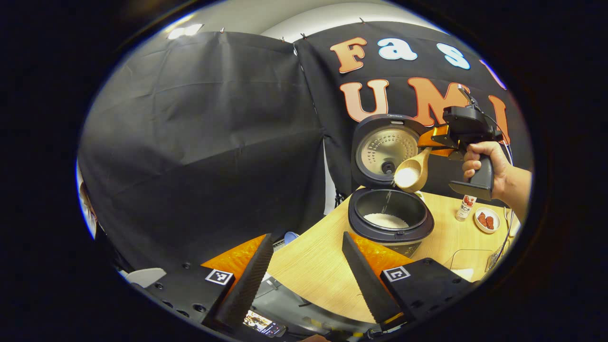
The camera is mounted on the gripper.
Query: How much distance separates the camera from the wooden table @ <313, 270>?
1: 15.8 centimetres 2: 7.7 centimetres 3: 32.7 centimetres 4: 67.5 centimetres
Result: 3
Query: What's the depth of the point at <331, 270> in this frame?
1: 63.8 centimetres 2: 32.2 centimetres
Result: 2
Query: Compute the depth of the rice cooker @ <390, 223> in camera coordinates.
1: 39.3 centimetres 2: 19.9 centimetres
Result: 1
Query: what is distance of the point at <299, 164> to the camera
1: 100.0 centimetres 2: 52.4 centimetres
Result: 1
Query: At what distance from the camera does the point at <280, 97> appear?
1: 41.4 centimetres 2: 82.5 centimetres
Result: 2
